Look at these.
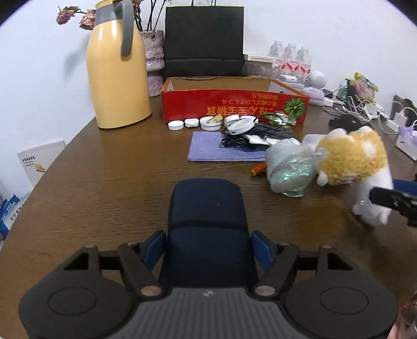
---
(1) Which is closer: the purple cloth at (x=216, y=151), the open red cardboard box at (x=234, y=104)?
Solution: The purple cloth
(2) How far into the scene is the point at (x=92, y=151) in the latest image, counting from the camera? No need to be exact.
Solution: 30 centimeters
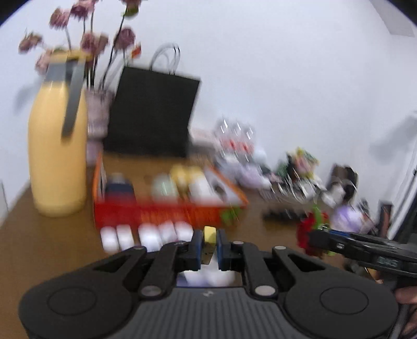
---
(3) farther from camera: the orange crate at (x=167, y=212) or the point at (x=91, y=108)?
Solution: The point at (x=91, y=108)
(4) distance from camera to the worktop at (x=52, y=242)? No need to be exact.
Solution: 24 centimeters
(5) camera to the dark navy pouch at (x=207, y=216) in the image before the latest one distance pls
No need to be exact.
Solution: 13 centimeters
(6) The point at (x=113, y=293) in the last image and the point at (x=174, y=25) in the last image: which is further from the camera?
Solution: The point at (x=174, y=25) in the last image
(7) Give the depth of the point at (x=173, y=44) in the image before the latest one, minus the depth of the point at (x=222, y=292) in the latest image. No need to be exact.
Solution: 41 centimeters
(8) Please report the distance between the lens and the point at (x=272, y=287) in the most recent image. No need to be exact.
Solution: 6 centimeters
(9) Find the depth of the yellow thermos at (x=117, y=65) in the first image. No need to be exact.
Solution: 29 centimeters
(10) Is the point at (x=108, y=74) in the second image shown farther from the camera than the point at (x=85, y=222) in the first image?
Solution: Yes
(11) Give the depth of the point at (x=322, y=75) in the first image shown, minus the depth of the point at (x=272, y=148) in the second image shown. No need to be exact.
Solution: -28 centimeters
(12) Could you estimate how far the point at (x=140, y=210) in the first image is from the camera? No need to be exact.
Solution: 20 centimeters
